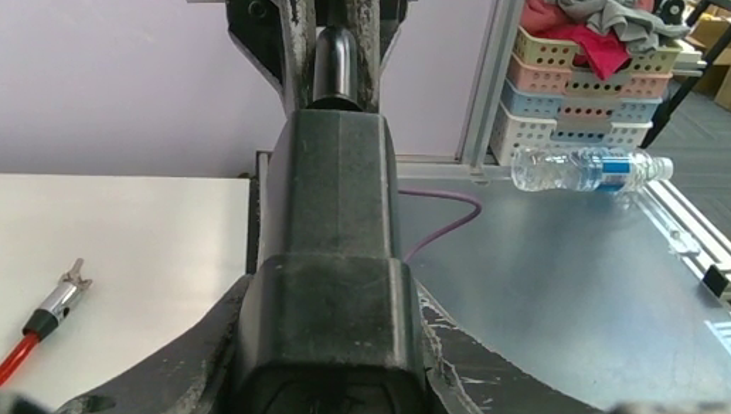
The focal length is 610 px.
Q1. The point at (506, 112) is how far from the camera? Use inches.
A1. Approx. 33 inches

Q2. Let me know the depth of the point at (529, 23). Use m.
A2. Approx. 0.79 meters

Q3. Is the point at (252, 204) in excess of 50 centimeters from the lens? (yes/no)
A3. Yes

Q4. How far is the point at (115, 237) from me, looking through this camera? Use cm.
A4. Approx. 66 centimeters

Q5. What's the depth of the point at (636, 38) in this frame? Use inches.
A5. Approx. 30 inches

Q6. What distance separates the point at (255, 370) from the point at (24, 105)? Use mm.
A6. Approx. 795 millimeters

